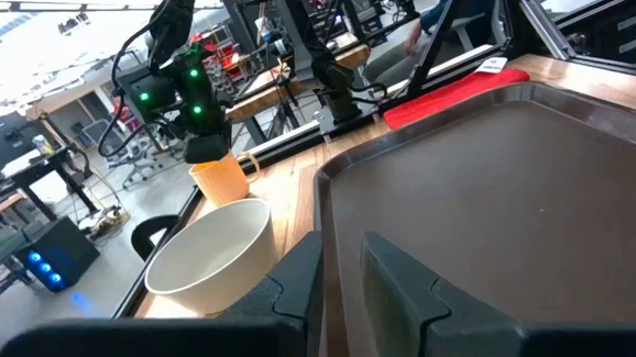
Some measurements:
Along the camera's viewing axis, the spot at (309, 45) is 2.2ft out.
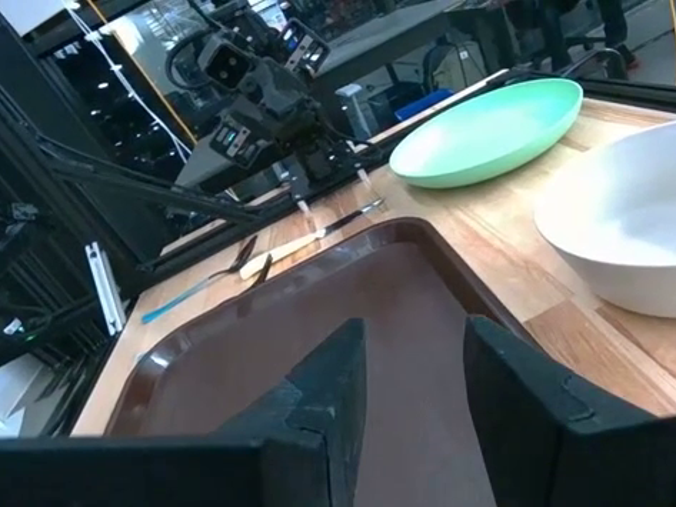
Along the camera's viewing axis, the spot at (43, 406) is 9.1ft out.
